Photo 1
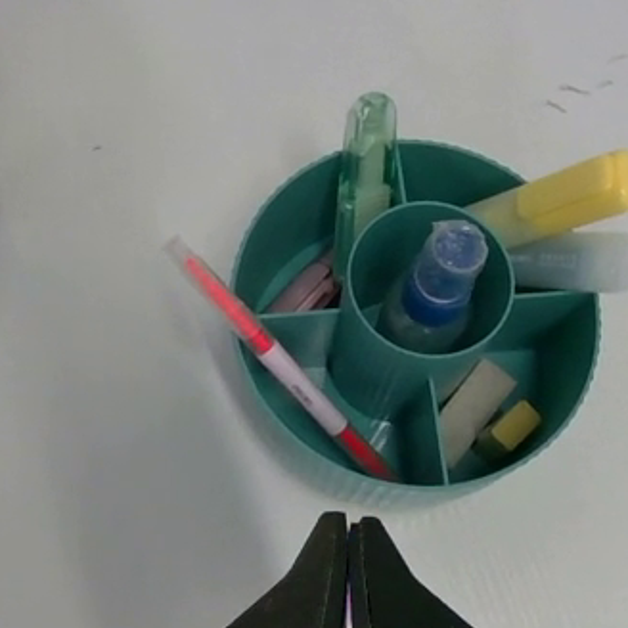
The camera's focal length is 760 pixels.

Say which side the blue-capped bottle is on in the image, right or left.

right

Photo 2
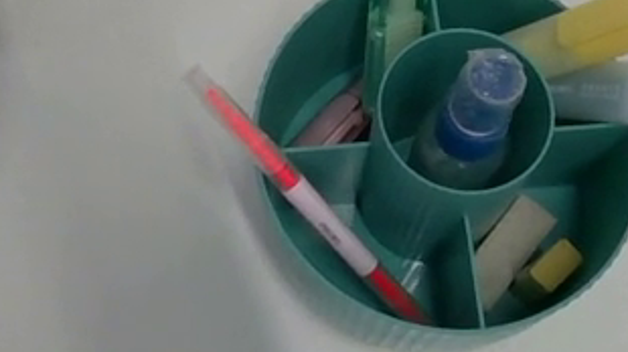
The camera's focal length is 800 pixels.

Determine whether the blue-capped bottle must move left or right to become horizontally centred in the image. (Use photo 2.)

left

